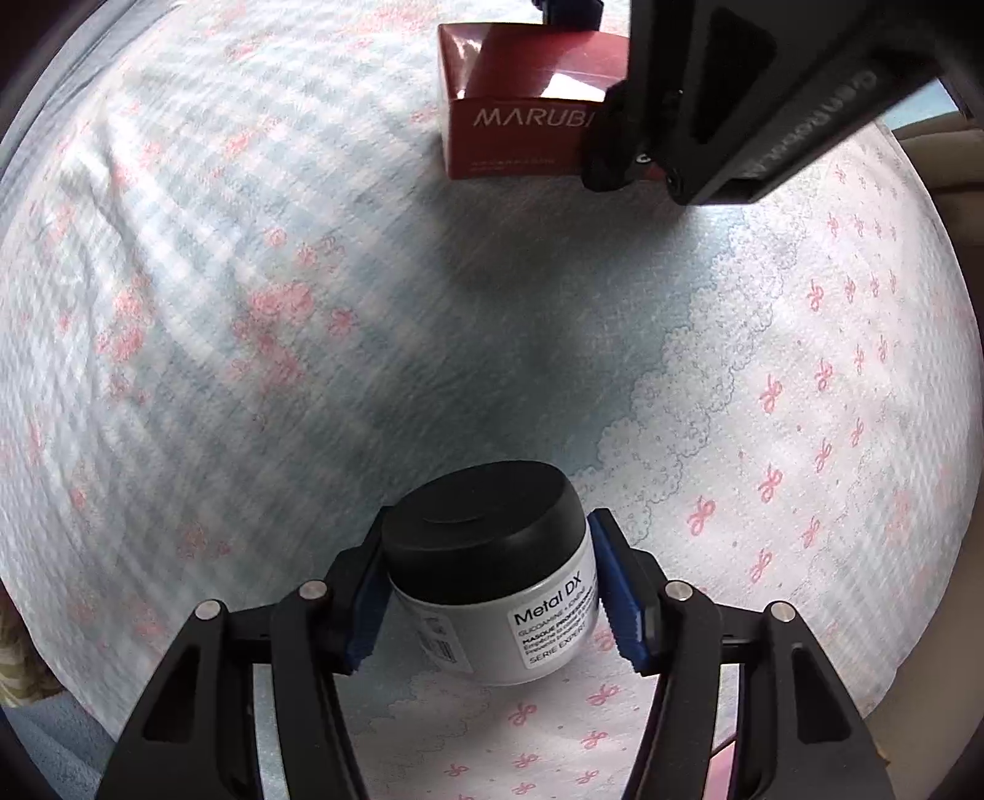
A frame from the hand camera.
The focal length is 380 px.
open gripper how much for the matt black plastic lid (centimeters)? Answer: Best guess: 4.9 cm.
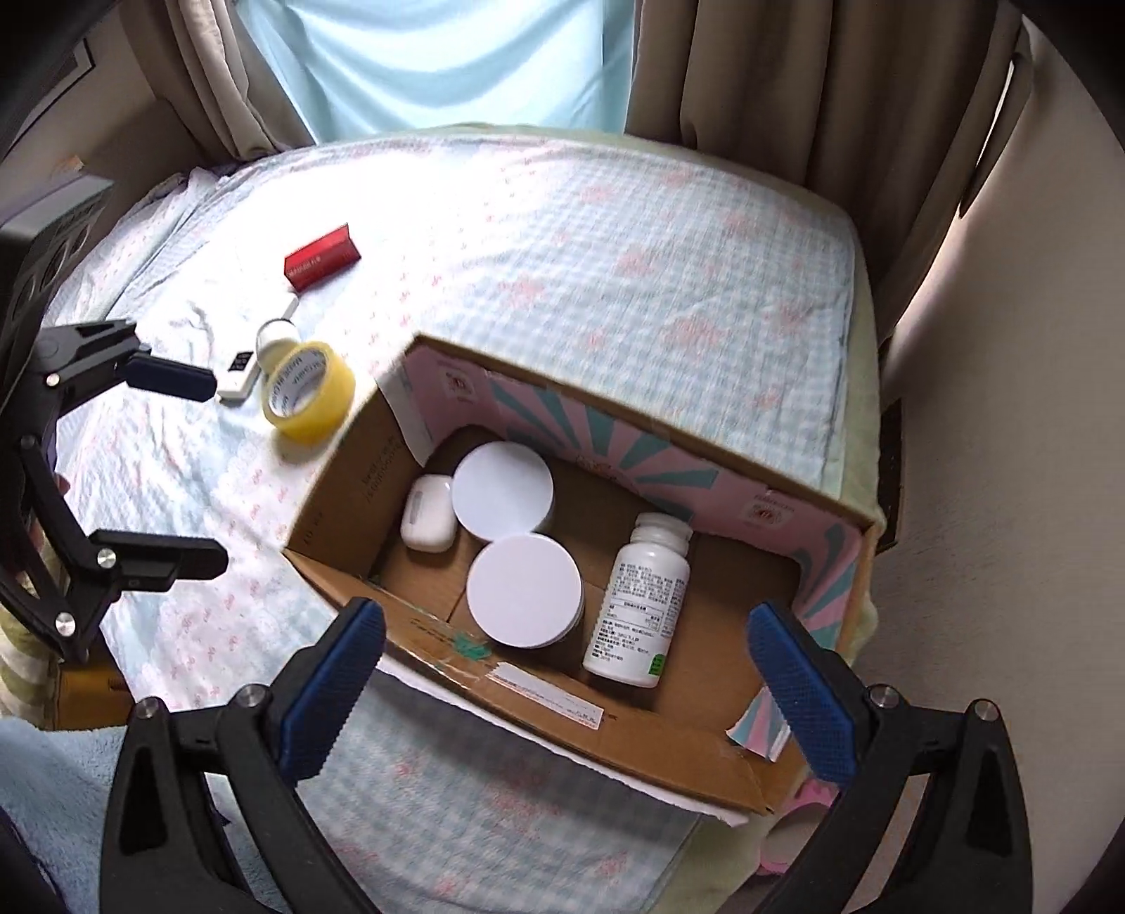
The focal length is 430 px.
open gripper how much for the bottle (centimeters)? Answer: Best guess: 4.6 cm.
